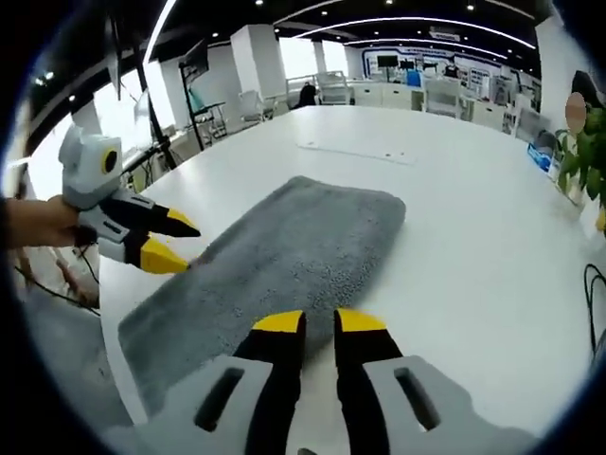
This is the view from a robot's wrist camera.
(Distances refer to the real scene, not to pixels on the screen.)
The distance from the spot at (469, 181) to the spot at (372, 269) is 27.1 cm.
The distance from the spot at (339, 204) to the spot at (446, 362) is 20.1 cm.
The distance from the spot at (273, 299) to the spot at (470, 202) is 29.5 cm.
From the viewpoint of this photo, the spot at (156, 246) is 14.3 cm away.
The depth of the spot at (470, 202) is 23.4 cm.
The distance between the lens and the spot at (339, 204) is 23.5 cm.
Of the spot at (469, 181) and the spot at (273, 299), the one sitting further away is the spot at (469, 181).
